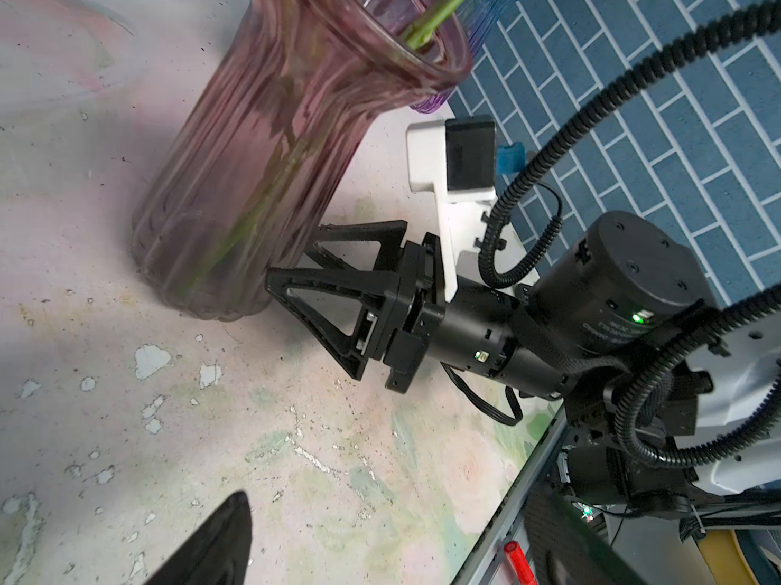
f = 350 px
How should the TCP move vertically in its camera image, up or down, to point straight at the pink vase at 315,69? up
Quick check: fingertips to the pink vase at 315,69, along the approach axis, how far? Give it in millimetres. 112
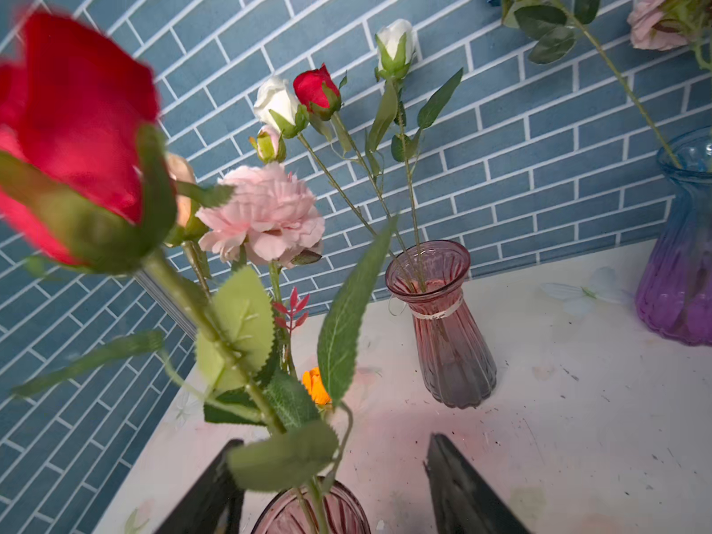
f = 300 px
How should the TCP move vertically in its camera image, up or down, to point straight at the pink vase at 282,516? down
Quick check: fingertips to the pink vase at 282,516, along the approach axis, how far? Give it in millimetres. 66
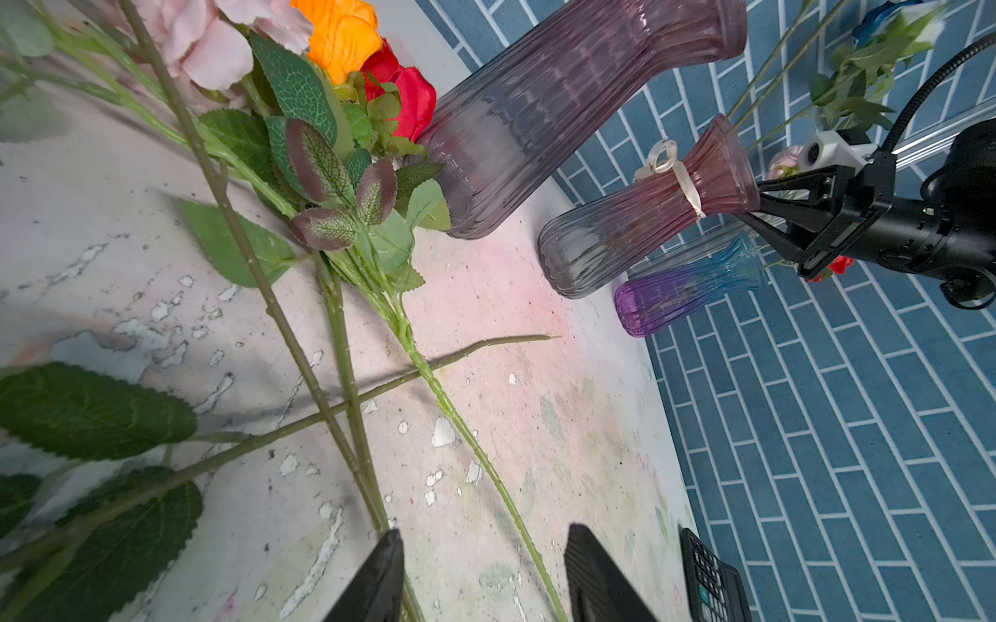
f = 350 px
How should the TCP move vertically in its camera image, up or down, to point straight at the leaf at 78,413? up
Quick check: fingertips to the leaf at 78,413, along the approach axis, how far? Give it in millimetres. 11
